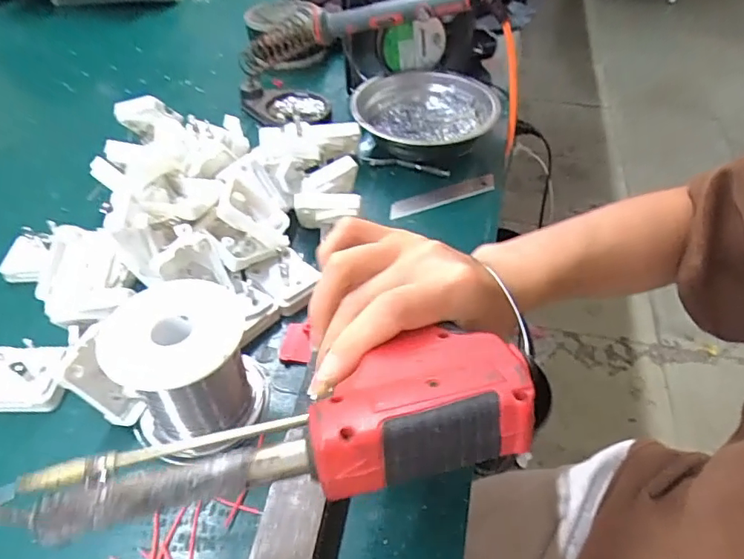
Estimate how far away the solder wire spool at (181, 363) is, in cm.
27.2
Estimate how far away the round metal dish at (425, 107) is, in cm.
47.9
